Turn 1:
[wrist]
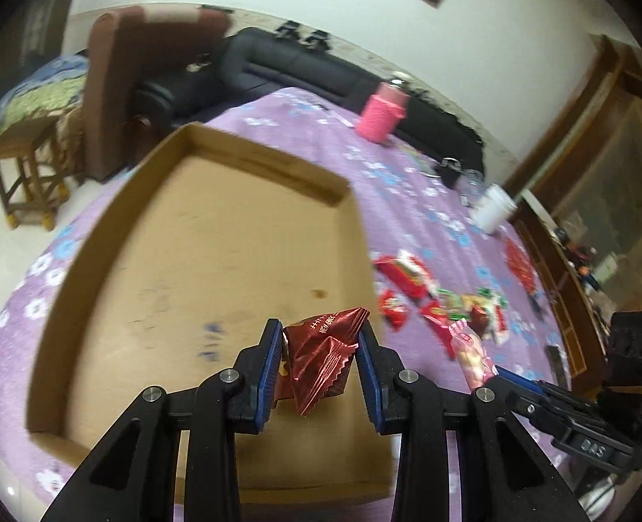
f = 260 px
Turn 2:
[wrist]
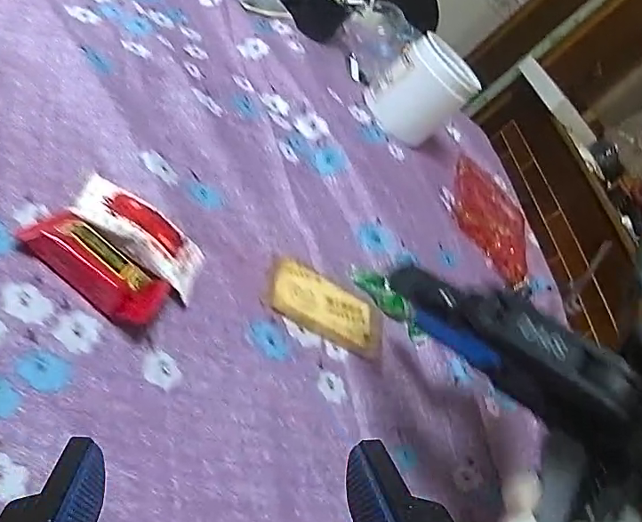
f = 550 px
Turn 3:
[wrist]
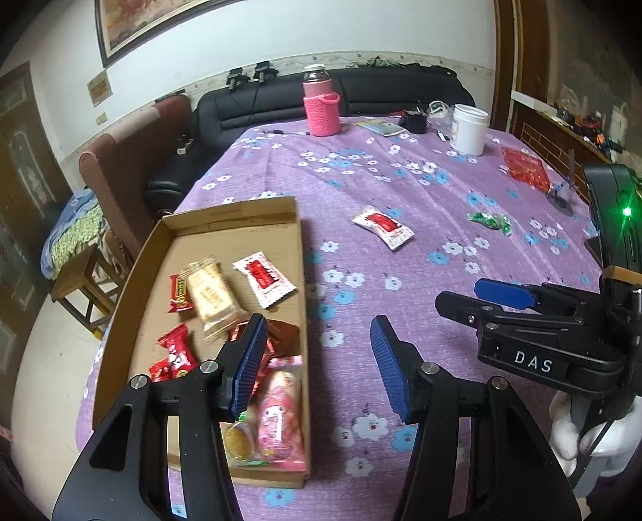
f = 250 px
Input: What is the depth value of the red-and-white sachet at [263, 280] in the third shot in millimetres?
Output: The camera is 253 millimeters from the red-and-white sachet at [263, 280] in the third shot.
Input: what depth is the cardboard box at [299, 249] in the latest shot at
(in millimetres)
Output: Maybe 251 millimeters.
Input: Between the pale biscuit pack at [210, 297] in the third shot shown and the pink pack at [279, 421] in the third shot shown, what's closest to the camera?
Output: The pink pack, it seems.
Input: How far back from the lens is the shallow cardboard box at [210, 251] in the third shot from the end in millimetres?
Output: Around 195 millimeters.
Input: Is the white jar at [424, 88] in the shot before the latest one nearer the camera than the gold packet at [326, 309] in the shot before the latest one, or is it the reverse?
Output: The gold packet is closest.
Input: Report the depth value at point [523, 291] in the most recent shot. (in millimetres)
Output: I'd estimate 142 millimeters.
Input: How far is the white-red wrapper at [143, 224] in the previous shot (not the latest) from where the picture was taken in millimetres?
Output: Somewhere near 245 millimeters.
